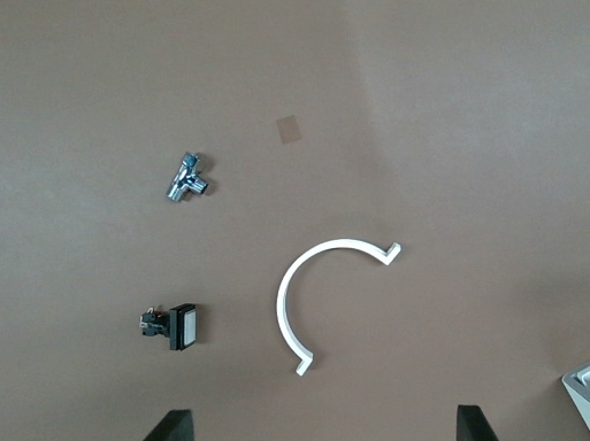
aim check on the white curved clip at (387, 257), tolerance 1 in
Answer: no
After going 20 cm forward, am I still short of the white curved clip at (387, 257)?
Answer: yes
